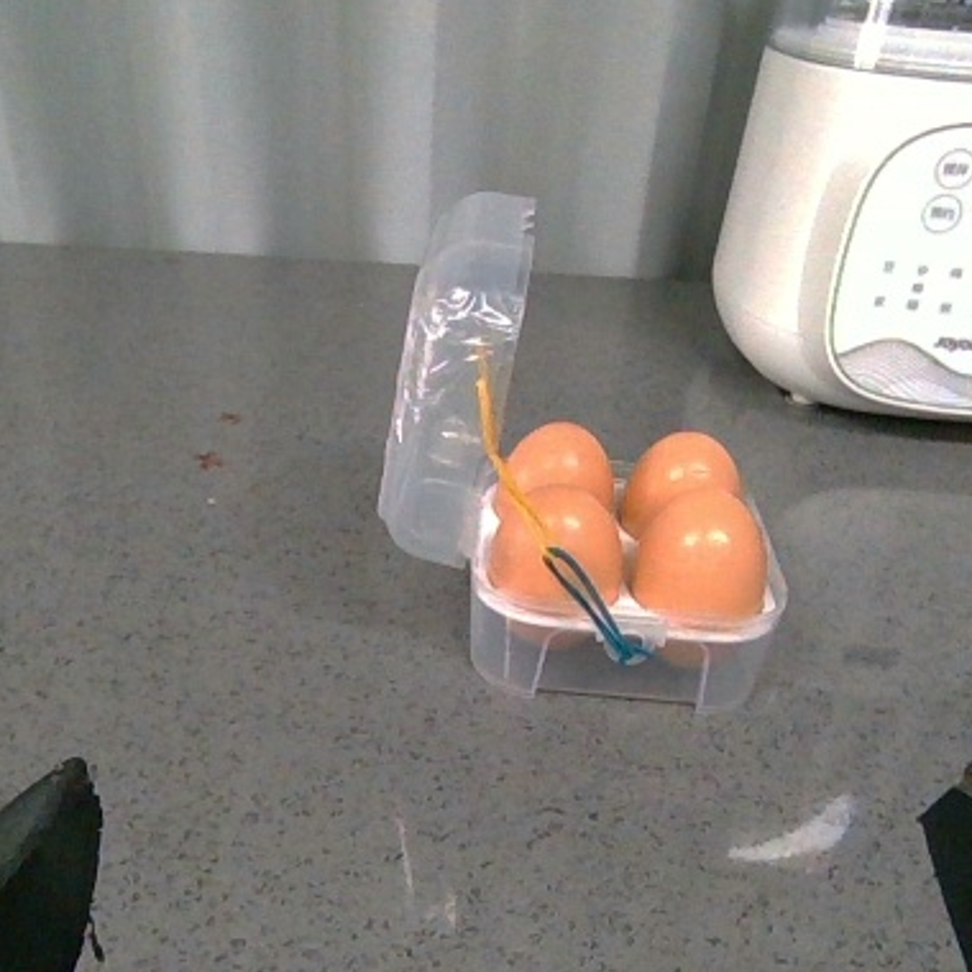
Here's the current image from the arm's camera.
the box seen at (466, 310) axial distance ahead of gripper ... 197mm
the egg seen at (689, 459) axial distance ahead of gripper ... 245mm
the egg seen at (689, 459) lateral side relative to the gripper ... right
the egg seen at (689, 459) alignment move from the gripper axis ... right: 82mm, down: 68mm
